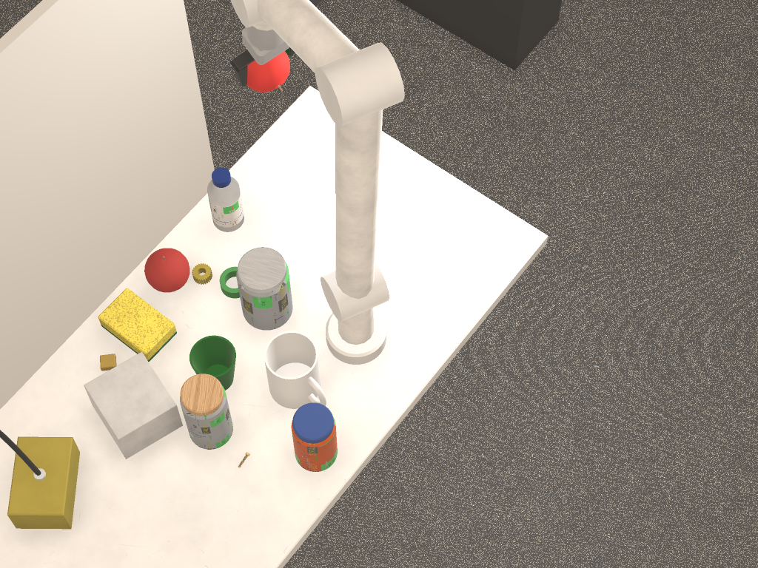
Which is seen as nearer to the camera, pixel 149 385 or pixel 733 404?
pixel 149 385

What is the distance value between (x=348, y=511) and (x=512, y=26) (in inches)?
48.77

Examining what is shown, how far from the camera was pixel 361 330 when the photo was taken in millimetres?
2258

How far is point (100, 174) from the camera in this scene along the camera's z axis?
2.767m

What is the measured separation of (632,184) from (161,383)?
1.646 m

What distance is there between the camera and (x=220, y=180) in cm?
232.4

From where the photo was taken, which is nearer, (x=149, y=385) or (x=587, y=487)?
(x=149, y=385)

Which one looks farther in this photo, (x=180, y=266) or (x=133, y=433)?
(x=180, y=266)

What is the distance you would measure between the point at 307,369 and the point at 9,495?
0.489 metres

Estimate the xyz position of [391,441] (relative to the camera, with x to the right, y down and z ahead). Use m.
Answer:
(0.028, 0.343, 3.201)

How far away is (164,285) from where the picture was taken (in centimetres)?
233.5

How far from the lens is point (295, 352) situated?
2.282 metres

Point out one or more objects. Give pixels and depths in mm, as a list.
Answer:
- box (134,404): 2198 mm
- sponge (138,324): 2316 mm

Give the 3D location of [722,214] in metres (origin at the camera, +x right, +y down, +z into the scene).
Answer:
(0.813, -0.164, 3.473)

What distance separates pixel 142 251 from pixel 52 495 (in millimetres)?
1024

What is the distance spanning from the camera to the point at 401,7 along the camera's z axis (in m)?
3.766

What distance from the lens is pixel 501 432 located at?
3.211 m

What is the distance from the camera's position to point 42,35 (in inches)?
93.00
